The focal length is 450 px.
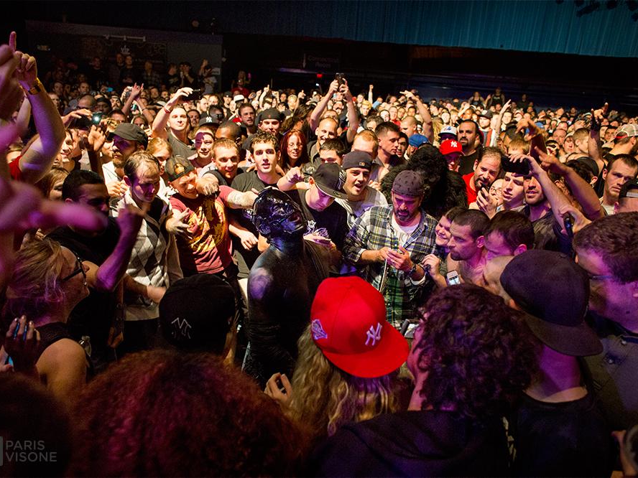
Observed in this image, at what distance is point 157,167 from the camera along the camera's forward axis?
262 centimetres

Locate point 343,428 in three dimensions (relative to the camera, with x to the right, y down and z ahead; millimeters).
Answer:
(63, 502, 1202)

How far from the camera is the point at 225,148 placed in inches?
149

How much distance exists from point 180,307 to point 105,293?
0.73m

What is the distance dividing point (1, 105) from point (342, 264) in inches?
87.2

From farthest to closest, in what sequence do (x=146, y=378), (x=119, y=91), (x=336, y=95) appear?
(x=119, y=91)
(x=336, y=95)
(x=146, y=378)

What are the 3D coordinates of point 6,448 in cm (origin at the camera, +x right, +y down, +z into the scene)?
(-59, 39, 83)

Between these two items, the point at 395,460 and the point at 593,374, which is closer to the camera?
the point at 395,460

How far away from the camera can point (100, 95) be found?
28.9 ft

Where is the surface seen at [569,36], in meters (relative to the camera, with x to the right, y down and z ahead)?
(8.46, -6.84, 15.56)

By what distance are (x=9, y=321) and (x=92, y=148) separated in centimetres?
235

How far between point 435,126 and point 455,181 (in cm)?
415

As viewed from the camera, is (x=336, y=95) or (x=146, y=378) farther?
(x=336, y=95)

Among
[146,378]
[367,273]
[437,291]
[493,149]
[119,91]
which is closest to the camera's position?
[146,378]

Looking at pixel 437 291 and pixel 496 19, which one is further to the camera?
pixel 496 19

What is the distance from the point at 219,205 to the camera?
130 inches

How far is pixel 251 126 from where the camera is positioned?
6.75 m

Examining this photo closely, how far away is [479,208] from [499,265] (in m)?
1.67

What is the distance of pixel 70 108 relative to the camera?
321 inches

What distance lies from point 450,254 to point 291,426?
1840 mm

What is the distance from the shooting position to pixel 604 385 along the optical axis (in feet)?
5.63

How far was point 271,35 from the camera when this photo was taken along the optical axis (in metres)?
16.6

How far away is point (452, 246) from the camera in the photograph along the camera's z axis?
257 cm
